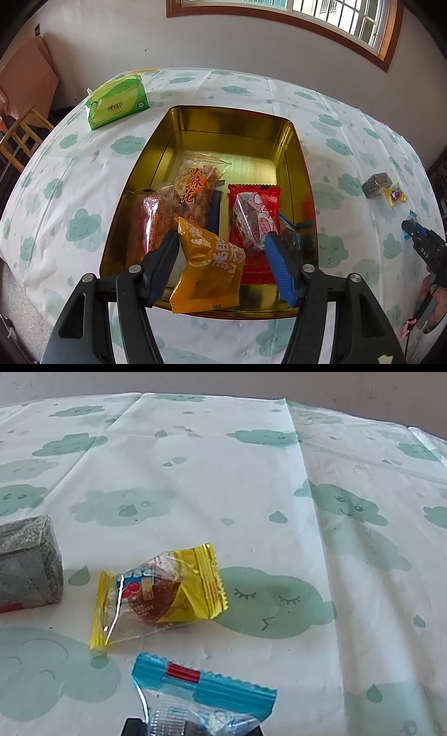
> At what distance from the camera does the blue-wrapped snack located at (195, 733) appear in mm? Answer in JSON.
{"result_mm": 95}
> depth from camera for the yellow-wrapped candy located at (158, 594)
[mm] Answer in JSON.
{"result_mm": 146}
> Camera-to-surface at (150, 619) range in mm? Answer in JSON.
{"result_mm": 149}
